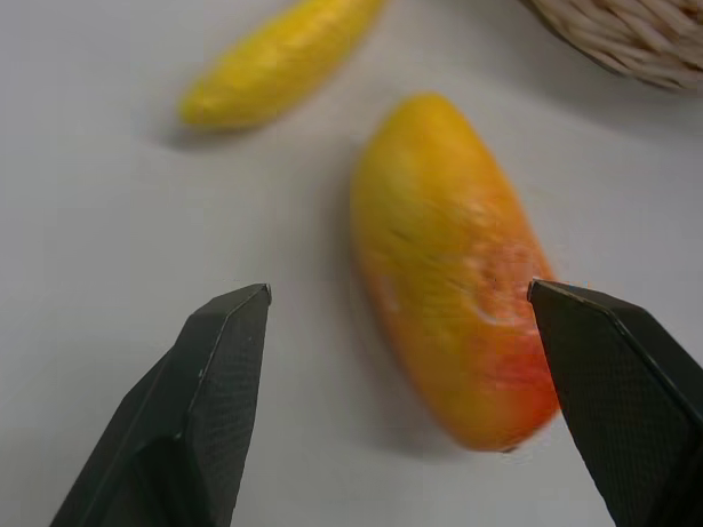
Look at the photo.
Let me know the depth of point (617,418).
The scene depth at point (617,418) is 7.0 cm.
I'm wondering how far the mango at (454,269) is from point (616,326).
The real-world distance between point (616,326) and the mango at (454,269) is approximately 5.9 cm.
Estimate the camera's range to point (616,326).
Measured from the camera, point (616,326) is 7.1 cm away.
